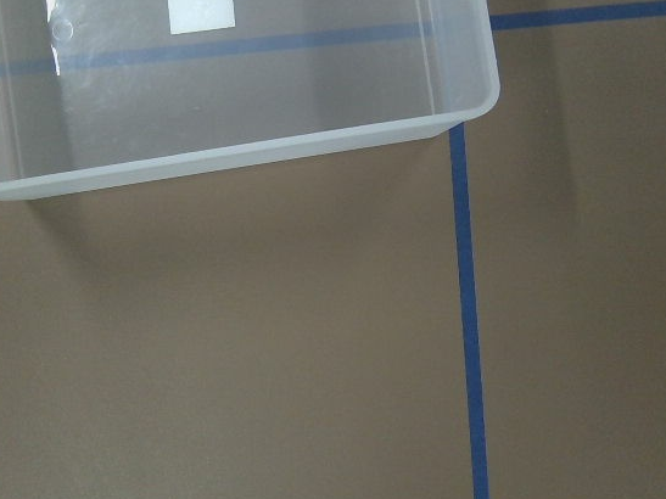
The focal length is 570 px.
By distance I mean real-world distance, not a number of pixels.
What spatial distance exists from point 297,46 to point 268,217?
0.116 meters

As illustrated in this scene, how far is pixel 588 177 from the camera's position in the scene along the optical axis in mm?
375

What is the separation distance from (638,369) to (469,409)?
0.113 meters

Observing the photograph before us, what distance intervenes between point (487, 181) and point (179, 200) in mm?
208

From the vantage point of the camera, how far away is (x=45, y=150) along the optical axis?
38.8 cm

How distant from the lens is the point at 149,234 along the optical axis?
38.6 centimetres

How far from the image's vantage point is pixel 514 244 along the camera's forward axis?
1.240ft

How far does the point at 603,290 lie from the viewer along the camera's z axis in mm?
377

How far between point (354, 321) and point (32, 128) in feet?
0.858

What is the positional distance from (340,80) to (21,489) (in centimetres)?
36.2

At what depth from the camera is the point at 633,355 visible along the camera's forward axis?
0.377m

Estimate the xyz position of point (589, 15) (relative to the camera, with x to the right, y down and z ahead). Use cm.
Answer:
(16.7, -15.3, 37.3)

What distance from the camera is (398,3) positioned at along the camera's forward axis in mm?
376

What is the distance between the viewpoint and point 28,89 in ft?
1.275

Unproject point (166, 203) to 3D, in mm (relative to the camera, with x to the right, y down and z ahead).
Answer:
(-114, -31, 385)

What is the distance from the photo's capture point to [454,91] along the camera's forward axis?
35.0cm

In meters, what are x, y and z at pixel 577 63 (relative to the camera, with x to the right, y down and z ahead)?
(0.160, -0.121, 0.374)

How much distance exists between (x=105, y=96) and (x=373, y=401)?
278mm
